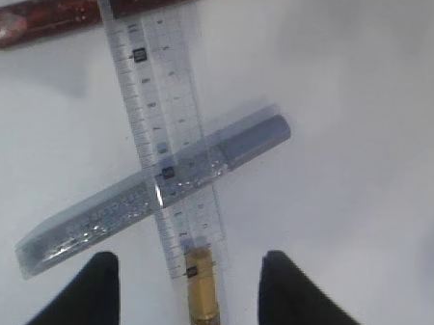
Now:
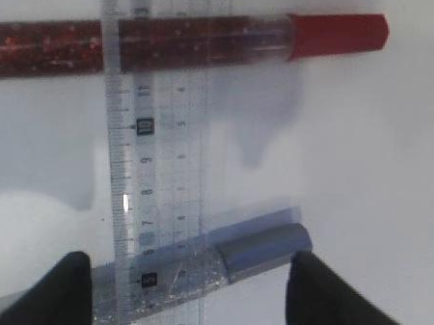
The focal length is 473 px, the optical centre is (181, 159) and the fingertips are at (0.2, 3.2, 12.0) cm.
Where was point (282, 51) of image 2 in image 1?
out of view
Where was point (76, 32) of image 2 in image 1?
out of view
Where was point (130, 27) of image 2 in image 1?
out of view
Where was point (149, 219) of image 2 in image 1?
[158, 125]
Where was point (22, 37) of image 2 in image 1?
[41, 6]
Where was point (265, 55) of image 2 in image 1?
out of view
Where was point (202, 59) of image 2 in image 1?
out of view
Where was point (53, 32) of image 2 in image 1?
out of view
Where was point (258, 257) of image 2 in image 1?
[251, 144]
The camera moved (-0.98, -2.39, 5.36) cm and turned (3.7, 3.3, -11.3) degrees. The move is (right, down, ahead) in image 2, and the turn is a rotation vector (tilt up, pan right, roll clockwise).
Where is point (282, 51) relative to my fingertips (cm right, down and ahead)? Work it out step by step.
Match in image 1: out of view, so can't triangulate
Estimated depth ≈ 14.3 cm
Right of the camera = (x - centre x) * depth / focal length = (282 - 181) * 14.3 / 473 = 3.1 cm
Down from the camera = (y - centre y) * depth / focal length = (51 - 159) * 14.3 / 473 = -3.3 cm
Offset = (right, down, depth) - fingertips = (3.1, -3.3, 14.3) - (0.2, 3.2, 12.0) = (2.9, -6.5, 2.3) cm
Between the fingers? no
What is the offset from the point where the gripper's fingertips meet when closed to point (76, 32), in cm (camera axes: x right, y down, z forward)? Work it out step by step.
Match in image 1: out of view, so can't triangulate
Estimated depth ≈ 12.5 cm
Right of the camera = (x - centre x) * depth / focal length = (76 - 181) * 12.5 / 473 = -2.8 cm
Down from the camera = (y - centre y) * depth / focal length = (32 - 159) * 12.5 / 473 = -3.4 cm
Offset = (right, down, depth) - fingertips = (-2.8, -3.4, 12.5) - (0.2, 3.2, 12.0) = (-3.0, -6.6, 0.5) cm
Between the fingers? no
